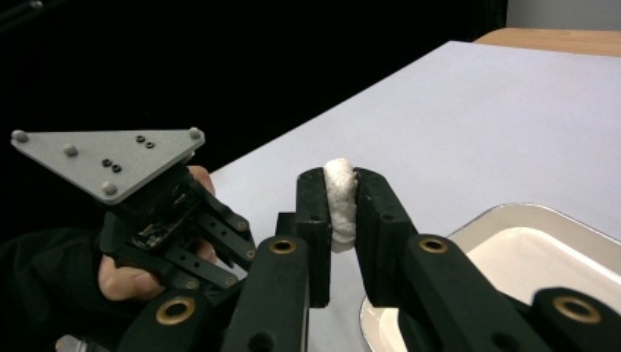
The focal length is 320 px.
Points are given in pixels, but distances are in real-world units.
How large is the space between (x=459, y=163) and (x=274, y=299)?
0.952ft

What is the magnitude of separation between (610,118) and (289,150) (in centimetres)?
34.5

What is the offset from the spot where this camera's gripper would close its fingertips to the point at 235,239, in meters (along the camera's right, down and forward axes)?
(-0.056, 0.034, 0.090)

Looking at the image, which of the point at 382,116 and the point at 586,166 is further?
the point at 382,116

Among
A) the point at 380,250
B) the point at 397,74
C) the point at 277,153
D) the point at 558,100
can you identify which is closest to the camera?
the point at 380,250

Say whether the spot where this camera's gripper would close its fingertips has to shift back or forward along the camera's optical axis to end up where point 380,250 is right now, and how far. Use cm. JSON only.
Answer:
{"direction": "back", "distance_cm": 3.5}

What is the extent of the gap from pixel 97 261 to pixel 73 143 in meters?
0.12

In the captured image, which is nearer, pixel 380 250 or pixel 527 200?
pixel 380 250

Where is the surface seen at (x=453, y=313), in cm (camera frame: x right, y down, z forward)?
(2.3, 2.2, 5.0)

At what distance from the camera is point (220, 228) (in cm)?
20.6

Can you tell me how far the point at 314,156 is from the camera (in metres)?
0.42

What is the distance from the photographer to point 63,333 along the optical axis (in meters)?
0.28

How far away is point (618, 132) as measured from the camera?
256 millimetres

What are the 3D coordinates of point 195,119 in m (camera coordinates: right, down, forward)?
(-0.357, -0.175, 0.993)

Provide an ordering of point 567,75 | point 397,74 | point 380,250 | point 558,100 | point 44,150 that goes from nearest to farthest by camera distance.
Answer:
point 380,250 < point 44,150 < point 558,100 < point 567,75 < point 397,74

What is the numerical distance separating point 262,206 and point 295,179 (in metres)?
0.05

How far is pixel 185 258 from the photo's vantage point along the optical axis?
19.3cm

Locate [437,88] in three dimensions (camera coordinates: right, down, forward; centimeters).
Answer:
(17.3, -11.8, 43.2)

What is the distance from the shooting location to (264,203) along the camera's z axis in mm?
383

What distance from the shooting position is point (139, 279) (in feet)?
0.65

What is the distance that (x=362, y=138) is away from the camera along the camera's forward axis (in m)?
0.41

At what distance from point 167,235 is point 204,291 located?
0.04 meters

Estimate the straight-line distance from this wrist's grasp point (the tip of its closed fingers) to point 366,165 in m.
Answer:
0.25

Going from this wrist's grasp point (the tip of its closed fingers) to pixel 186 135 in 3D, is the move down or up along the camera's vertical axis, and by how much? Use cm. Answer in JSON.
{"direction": "up", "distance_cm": 2.9}

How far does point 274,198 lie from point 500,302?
1.107 feet

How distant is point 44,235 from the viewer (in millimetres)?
326
